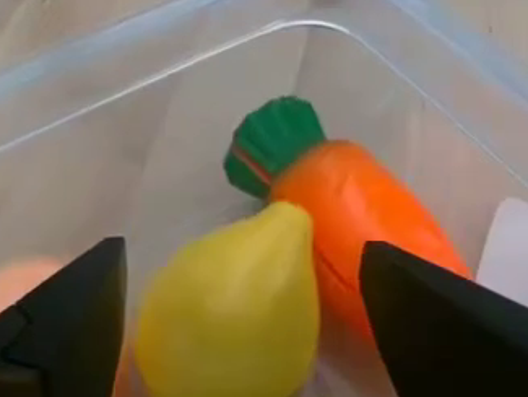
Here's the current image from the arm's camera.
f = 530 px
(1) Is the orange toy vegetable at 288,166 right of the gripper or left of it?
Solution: Right.
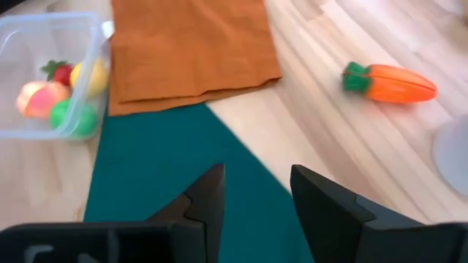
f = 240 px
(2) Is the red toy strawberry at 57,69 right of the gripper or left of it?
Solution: Left.
